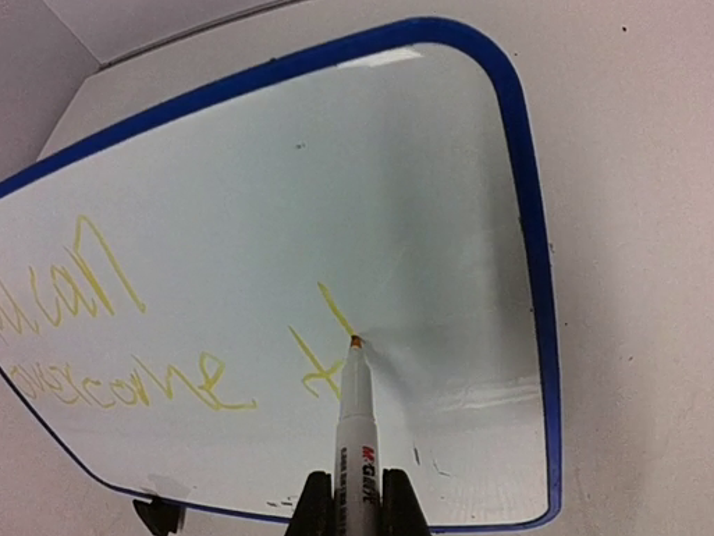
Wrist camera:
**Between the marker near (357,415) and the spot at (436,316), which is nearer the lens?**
That would be the marker near (357,415).

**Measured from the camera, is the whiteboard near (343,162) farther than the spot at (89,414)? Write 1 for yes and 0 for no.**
0

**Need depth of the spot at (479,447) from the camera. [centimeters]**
It's 16.6 cm away.

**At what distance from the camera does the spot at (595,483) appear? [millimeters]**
The depth is 207 mm.

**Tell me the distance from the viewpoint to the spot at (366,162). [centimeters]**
11.3 cm, roughly.

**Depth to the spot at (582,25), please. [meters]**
0.344 m or so.

